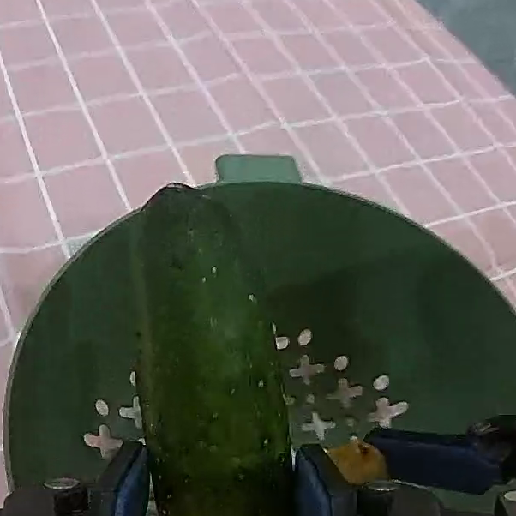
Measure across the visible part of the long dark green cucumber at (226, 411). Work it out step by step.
True size ≈ 3.1 cm
Opposite edges: (145, 425), (284, 402)
Size in the image = √((284 − 145)² + (425 − 402)²) = 141 px
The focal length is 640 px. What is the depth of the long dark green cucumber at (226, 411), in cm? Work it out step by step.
Depth = focal length × true size ÷ size in the image = 640 × 3.1 ÷ 141 = 14.1 cm
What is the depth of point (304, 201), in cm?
23.7
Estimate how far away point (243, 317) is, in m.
0.14
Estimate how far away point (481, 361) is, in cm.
24.3
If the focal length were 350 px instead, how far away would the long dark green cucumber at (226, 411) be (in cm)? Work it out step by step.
Depth = focal length × true size ÷ size in the image = 350 × 3.1 ÷ 141 = 7.7 cm
